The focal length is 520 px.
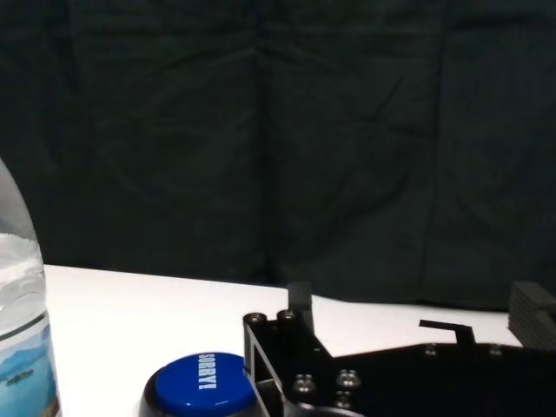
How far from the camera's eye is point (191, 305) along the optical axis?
52.5cm

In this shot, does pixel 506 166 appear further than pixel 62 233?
No

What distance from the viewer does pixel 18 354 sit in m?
0.194

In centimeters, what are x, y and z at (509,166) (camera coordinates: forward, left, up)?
(46.1, -19.4, 4.3)

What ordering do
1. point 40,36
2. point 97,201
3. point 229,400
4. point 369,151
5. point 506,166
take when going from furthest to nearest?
point 97,201, point 40,36, point 369,151, point 506,166, point 229,400

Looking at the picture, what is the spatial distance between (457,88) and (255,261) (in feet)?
0.907

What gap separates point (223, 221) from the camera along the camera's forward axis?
22.58 inches

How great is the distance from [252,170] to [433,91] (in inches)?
7.79

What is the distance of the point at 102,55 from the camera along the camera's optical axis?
52.2cm

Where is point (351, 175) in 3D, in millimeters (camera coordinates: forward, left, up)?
(506, -63, 38)

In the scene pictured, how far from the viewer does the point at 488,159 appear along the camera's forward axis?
0.465m

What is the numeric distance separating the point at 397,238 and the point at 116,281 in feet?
1.014

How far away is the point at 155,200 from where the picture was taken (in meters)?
0.572

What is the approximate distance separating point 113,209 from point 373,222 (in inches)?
11.28

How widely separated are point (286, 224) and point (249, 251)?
0.196 ft

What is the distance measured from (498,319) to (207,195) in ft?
1.037

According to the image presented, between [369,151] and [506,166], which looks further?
[369,151]

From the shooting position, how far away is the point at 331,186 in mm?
516

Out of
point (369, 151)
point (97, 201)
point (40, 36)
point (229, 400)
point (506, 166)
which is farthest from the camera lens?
point (97, 201)

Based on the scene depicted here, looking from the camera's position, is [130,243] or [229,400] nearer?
[229,400]

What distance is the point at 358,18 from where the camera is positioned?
0.465 m

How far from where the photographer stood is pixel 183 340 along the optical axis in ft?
1.491

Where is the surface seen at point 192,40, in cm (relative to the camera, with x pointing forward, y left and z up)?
(51.0, 9.0, 16.9)
